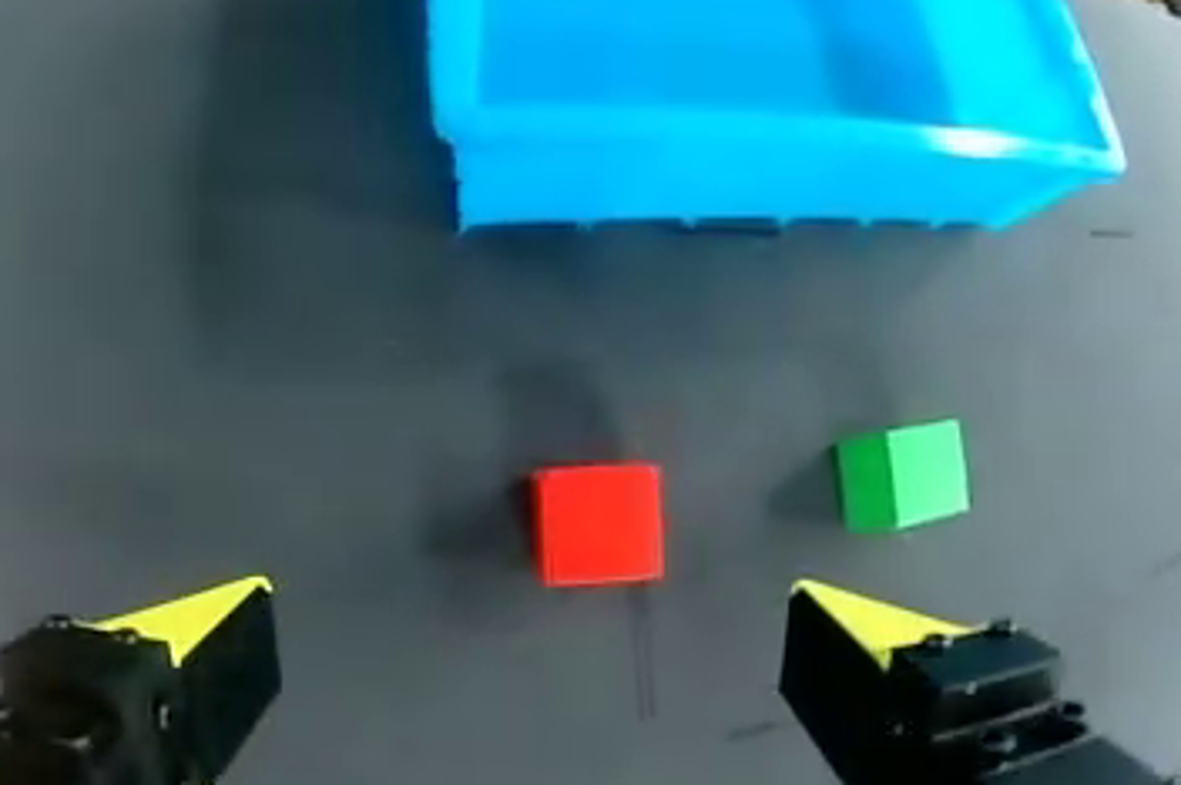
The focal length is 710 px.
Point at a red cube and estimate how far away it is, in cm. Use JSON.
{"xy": [598, 518], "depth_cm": 17.2}
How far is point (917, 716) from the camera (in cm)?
5.4
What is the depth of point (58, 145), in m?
0.212
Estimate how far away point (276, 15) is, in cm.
23.3
